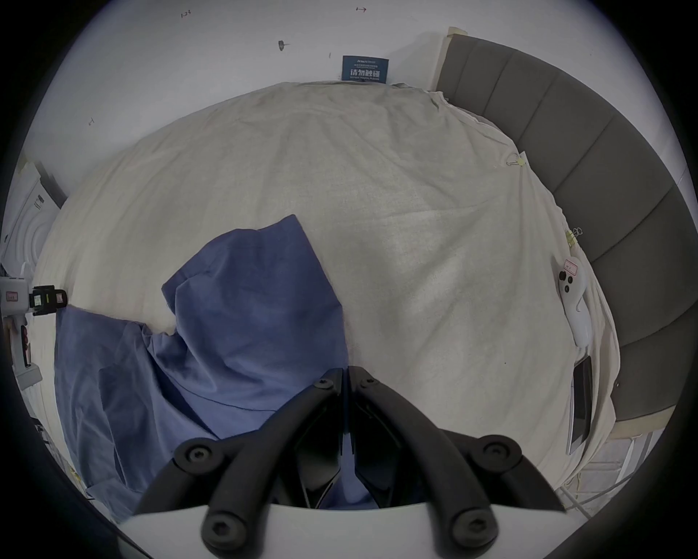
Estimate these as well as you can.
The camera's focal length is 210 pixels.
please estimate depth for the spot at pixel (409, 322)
~174 mm.

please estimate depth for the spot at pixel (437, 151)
~281 mm.

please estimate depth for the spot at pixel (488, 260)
~201 mm.

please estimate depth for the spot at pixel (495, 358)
~163 mm.

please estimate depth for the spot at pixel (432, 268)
~194 mm.

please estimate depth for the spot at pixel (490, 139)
~324 mm.

